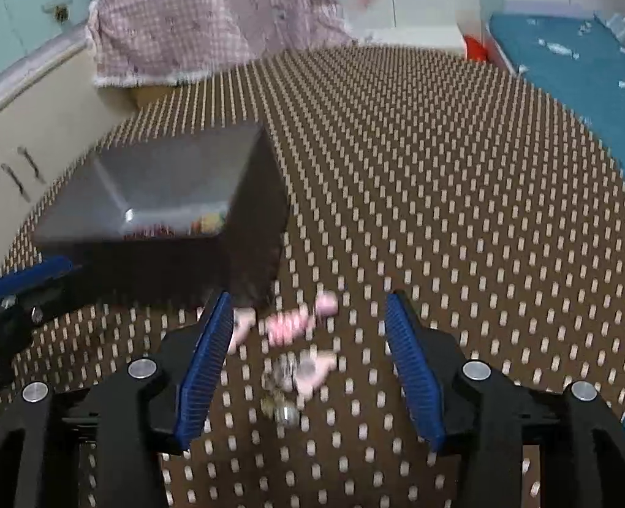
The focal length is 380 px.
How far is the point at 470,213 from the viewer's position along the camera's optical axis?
22.6 cm

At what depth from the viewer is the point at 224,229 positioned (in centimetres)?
16.6

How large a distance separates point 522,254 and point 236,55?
896 mm

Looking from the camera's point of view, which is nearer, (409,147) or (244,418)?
(244,418)

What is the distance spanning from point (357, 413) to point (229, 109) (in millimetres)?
352

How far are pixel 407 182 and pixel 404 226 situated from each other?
41 mm

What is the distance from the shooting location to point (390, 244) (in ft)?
0.741

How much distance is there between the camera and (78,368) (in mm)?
203

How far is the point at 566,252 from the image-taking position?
0.189 metres

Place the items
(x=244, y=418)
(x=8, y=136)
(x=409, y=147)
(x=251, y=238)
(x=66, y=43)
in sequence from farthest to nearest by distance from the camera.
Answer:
(x=66, y=43) > (x=8, y=136) > (x=409, y=147) > (x=251, y=238) > (x=244, y=418)

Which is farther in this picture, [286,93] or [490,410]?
[286,93]

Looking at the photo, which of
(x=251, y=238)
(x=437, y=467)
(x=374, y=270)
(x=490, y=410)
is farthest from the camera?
(x=374, y=270)

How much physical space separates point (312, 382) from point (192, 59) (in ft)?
3.464

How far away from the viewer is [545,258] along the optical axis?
7.50 inches

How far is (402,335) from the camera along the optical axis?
0.100 meters

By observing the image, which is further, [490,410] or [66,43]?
[66,43]

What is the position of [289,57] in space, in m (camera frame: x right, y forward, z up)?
(-0.032, 0.474, 0.271)

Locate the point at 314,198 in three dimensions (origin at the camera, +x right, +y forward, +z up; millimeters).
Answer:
(2, 266, 39)

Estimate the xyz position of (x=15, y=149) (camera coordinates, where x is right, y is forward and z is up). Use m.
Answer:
(-0.785, 0.742, 0.244)

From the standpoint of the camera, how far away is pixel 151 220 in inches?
11.16

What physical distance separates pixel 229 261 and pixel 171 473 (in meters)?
0.113

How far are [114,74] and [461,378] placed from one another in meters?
1.261

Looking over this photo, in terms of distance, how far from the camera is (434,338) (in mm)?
92
